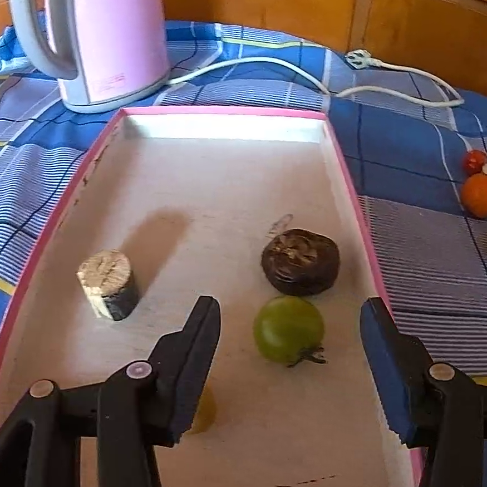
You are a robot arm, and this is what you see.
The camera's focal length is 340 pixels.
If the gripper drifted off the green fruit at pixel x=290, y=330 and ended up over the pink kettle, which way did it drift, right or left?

left

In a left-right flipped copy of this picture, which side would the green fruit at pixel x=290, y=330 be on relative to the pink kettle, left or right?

left

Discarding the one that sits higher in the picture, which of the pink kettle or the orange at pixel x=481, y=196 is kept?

the orange

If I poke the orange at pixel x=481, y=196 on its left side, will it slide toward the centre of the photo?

no

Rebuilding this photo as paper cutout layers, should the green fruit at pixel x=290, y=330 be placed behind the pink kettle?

no

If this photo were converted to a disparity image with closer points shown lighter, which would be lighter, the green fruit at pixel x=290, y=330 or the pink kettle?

the green fruit

